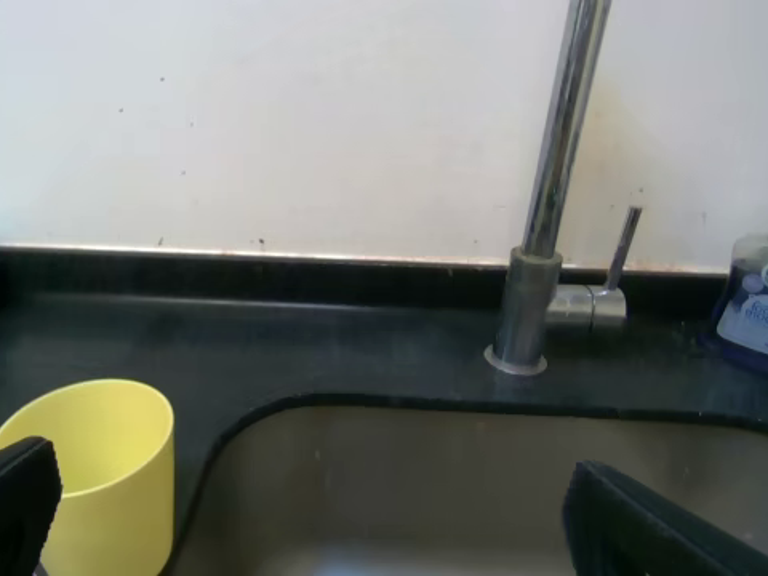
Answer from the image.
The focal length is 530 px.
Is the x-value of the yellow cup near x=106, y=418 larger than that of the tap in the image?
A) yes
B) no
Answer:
B
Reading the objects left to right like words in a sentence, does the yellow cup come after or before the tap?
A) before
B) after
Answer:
A
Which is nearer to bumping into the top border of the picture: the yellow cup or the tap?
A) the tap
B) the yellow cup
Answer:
A
